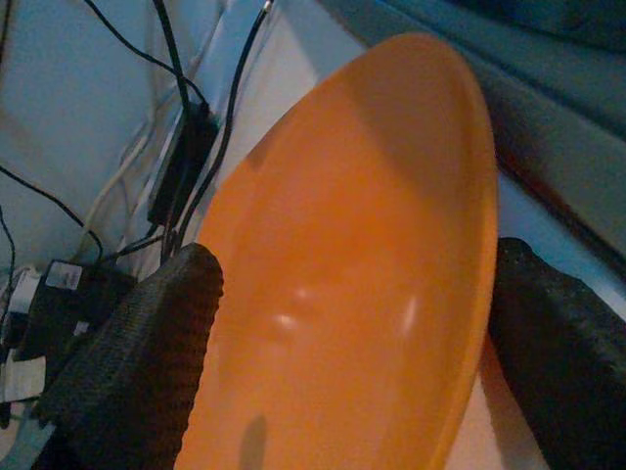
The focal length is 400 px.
Of point (243,228) and point (55,249), the one in front from the camera's view is point (243,228).
The distance between the camera and point (150,210) comes out to 0.43 m.
The Euclidean distance from point (150,210) to point (143,117) measures 0.10 m.
Between point (536,233) and point (84,286), the one that lies farther from the camera is point (84,286).
The estimated distance from point (536,233) to point (84,286) is 0.52 m.
distance from point (243,228) to point (55,249) is roughly 0.41 m
From the viewpoint of this photo, point (143,117) is 0.42 m away.
